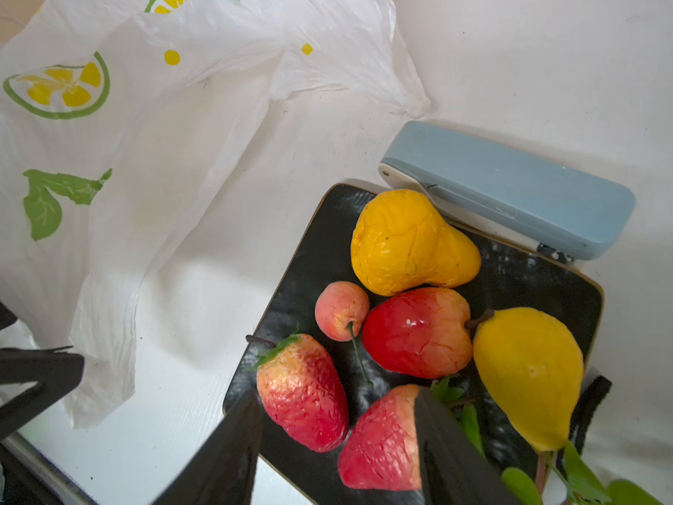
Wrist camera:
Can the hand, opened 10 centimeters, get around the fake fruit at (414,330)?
yep

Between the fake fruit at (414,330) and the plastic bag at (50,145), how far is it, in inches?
10.2 inches

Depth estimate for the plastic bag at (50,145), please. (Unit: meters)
0.190 meters

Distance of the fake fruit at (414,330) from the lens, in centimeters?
16.9 centimeters

